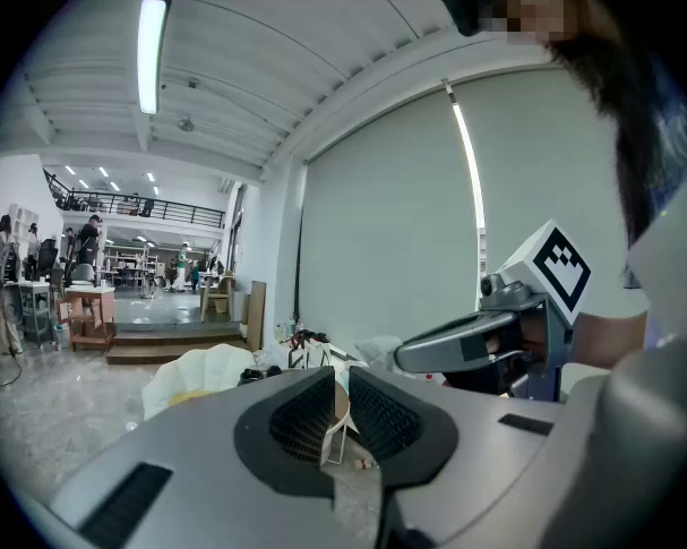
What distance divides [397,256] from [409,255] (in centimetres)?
7.6

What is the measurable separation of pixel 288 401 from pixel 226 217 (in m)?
7.31

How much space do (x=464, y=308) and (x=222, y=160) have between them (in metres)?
3.42

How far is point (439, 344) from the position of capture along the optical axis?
12.8 centimetres

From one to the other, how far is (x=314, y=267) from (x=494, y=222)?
1466mm

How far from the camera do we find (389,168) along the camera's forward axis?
3.653 feet

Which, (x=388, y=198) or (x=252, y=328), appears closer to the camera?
(x=388, y=198)

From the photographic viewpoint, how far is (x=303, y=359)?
1.30 m

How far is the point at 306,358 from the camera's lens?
1.28 meters

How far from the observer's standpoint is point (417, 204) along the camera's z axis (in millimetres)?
960

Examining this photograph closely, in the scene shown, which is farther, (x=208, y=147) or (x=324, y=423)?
(x=208, y=147)

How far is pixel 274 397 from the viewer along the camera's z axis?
70 mm

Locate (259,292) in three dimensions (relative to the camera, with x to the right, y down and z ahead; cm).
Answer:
(-110.8, 23.5, 212.2)

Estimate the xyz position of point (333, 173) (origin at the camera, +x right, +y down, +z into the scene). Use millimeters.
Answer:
(-101, -1014, 1586)

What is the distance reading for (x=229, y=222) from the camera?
5.54 m

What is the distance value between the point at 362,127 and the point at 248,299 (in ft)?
8.75

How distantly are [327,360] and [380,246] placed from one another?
0.91m

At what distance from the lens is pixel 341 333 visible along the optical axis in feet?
4.43

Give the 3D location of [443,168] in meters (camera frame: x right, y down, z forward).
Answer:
(0.585, -0.633, 0.841)

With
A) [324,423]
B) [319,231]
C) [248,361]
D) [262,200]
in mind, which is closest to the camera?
[324,423]

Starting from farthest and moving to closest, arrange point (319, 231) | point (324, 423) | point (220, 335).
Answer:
point (220, 335), point (319, 231), point (324, 423)

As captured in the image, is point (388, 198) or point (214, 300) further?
point (214, 300)

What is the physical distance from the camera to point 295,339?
1560 mm
